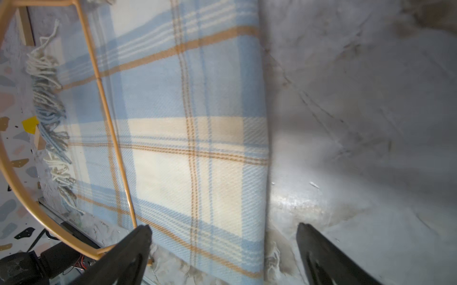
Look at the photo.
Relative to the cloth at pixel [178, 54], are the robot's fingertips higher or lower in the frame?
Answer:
lower
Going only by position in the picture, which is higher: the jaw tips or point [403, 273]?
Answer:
the jaw tips
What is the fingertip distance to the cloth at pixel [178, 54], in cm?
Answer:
14.7 cm
